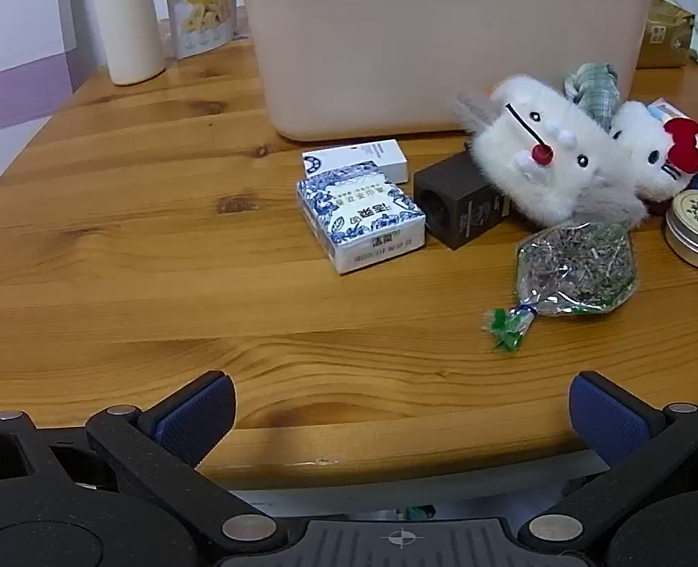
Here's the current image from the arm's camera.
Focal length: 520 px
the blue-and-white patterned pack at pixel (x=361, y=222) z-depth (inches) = 9.8
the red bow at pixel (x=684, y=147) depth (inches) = 9.2
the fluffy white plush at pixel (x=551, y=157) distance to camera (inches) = 8.9
